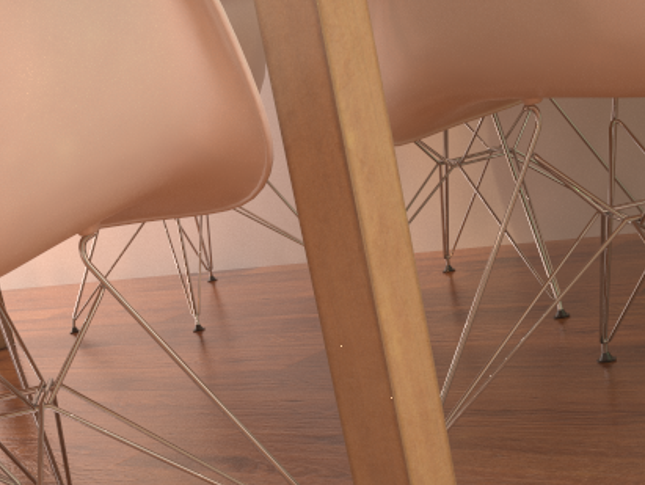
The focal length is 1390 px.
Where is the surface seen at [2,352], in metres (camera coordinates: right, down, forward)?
(-0.80, 0.27, 3.41)

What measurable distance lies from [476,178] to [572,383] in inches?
52.5

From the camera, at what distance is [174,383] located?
264cm

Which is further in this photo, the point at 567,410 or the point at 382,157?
the point at 567,410

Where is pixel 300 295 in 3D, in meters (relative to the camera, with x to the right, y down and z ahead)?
(-0.05, 0.12, 3.29)

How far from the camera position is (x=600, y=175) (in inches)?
125

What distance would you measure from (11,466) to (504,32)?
1.14 m

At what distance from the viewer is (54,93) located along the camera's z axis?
48.8 inches

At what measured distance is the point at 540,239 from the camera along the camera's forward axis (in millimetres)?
2616

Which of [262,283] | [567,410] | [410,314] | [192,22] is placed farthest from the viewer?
[262,283]

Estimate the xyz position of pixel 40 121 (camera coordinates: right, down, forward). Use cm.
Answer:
(-25, -11, 124)

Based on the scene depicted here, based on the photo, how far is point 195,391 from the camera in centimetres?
254

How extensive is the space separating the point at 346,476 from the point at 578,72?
601 mm

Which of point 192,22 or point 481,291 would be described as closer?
point 192,22

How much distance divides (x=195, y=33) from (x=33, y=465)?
3.69ft

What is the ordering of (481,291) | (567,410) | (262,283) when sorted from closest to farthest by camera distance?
(481,291)
(567,410)
(262,283)

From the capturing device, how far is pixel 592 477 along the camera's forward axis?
1.67 m

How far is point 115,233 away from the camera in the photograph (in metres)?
4.20

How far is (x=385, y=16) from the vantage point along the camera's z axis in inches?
64.7

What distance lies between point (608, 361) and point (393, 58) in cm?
72

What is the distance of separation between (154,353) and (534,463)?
136cm

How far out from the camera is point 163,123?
1.35 metres
